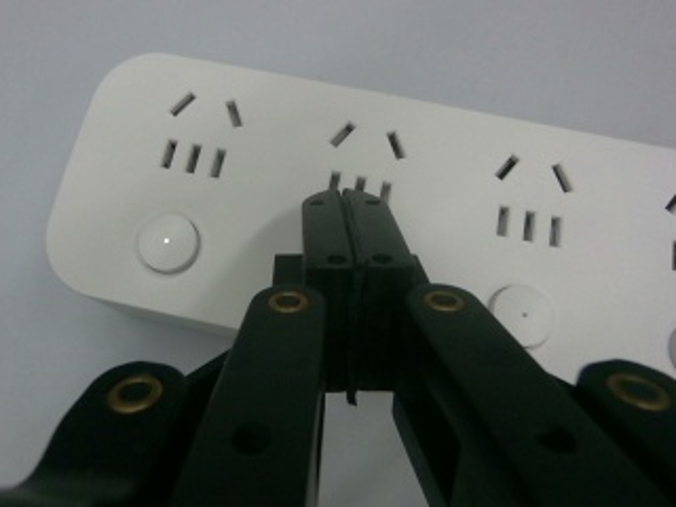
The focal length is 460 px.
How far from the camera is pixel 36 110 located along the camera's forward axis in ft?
0.483

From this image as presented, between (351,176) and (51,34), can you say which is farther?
(51,34)

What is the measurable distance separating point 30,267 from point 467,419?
0.445ft

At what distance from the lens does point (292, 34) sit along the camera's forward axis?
0.160m

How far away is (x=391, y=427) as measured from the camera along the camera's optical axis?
129 mm

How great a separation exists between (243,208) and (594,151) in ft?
0.294

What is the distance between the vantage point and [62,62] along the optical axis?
0.500ft

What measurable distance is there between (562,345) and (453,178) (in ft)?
0.153

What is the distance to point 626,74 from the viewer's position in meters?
0.162

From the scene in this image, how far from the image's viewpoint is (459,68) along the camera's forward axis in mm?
160

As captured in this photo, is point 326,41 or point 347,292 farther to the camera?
point 326,41

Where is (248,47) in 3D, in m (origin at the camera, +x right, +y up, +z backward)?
(-0.031, 0.072, -0.157)

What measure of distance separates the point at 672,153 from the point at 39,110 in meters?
0.189

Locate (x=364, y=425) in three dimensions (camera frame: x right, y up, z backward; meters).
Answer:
(0.007, -0.048, -0.129)

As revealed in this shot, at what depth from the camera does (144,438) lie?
55mm

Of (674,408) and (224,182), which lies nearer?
(674,408)

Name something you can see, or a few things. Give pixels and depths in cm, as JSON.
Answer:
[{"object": "power strip", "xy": [453, 218], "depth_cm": 11.4}]

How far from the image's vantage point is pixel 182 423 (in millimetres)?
61
